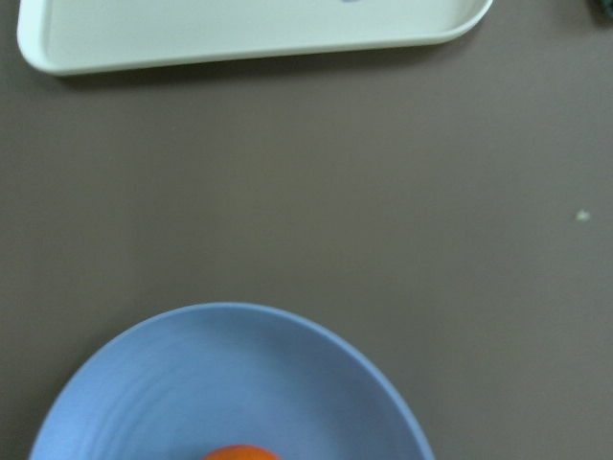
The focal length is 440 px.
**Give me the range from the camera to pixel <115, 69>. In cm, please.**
Approximately 29 cm.

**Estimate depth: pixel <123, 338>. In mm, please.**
Approximately 239 mm.

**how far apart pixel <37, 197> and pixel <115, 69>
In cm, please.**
10 cm

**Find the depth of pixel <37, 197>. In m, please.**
Roughly 0.29 m.

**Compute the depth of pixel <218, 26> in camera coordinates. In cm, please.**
Close to 28 cm.

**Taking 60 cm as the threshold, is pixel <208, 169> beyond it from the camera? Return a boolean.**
false

